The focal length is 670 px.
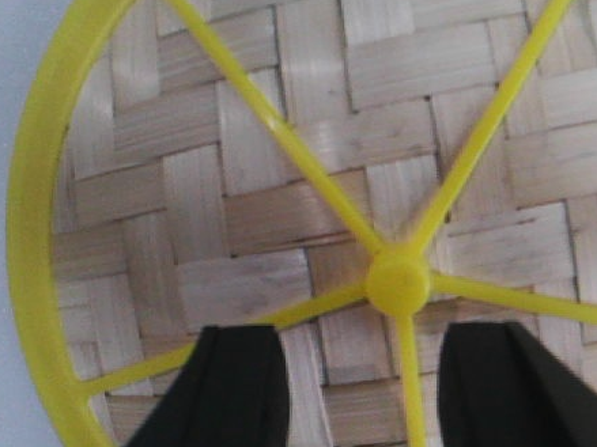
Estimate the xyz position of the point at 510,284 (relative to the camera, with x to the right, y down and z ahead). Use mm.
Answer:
(49, 14, 151)

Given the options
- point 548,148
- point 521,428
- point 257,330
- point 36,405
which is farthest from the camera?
point 36,405

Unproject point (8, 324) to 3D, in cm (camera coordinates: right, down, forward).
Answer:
(-8.9, 3.1, 21.8)

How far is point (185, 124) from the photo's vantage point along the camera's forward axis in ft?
0.554

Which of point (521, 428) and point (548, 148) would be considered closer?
point (521, 428)

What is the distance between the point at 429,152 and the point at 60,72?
10.1 cm

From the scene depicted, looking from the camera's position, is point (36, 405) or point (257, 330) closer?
point (257, 330)

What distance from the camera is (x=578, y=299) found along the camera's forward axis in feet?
0.497

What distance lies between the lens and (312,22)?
0.524 ft

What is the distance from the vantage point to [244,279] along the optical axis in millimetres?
165

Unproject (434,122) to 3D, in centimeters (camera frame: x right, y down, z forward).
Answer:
(3.1, -2.3, 15.2)

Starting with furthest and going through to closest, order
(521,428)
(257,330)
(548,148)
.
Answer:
(548,148) > (257,330) > (521,428)

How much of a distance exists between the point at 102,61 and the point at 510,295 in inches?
4.69

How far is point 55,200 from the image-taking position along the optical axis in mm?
186

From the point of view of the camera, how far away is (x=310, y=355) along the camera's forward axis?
0.533ft

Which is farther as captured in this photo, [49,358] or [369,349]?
[49,358]

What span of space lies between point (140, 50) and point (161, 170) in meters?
0.032

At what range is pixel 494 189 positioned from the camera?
0.150m

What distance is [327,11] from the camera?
16.0 centimetres

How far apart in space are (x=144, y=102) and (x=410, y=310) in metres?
0.086

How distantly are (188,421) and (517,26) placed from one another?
11.6cm

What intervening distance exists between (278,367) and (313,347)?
0.184ft

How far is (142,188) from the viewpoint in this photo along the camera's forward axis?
0.174m
